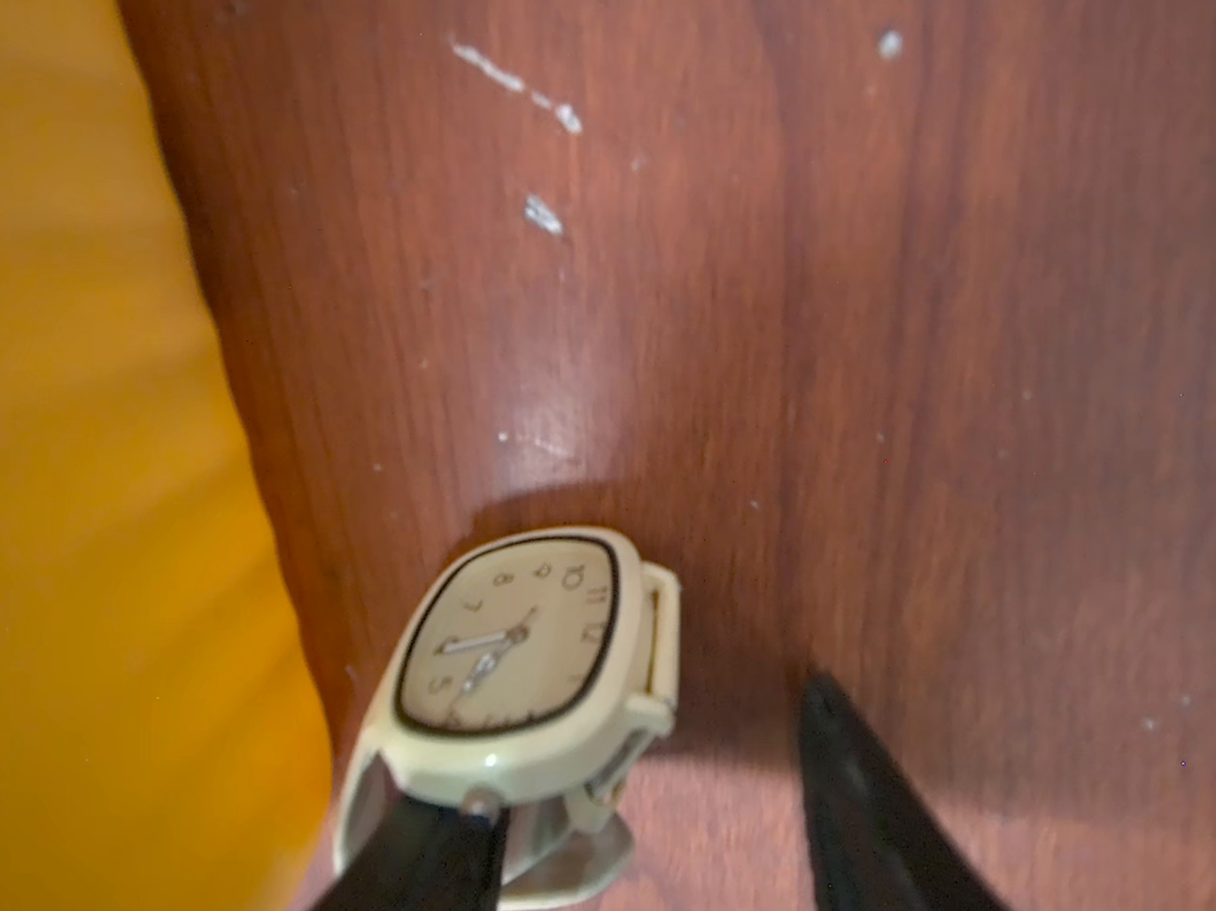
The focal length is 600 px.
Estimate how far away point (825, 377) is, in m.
0.080
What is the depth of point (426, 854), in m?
0.063
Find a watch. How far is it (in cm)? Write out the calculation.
Location: (527, 691)
Edge pixels: (384, 673), (640, 755)
Size in pixels = √((640 − 384)² + (755 − 673)²) = 269 px
Physical size ≈ 3.4 cm
Distance from the camera = focal length × physical size ÷ size in pixels = 600 × 3.4 ÷ 269 = 7.6 cm
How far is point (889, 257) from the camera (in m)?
0.075
